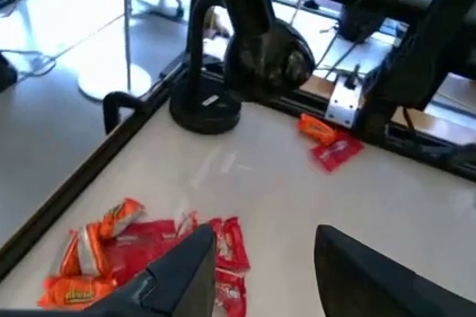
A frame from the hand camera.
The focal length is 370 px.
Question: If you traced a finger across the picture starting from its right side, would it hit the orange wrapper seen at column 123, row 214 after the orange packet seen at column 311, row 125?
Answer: Yes

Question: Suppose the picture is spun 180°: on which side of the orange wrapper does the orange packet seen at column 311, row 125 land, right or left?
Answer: Left

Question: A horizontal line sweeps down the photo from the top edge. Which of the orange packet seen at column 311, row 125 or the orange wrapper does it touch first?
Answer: The orange packet

